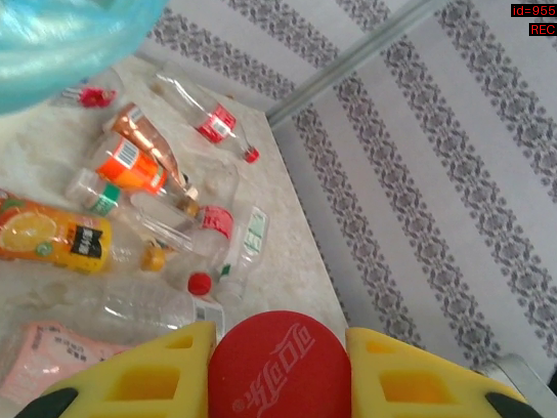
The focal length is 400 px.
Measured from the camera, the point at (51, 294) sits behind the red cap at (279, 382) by 328 mm.
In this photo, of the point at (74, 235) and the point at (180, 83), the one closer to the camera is the point at (74, 235).
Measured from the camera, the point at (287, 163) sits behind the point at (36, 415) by 991 mm.
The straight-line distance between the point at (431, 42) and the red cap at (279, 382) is 924 mm.
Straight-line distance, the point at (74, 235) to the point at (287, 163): 708 mm.
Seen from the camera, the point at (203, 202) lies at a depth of 653 mm.
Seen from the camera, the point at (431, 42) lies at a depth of 850 mm.
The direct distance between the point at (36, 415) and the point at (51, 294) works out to 404 mm.
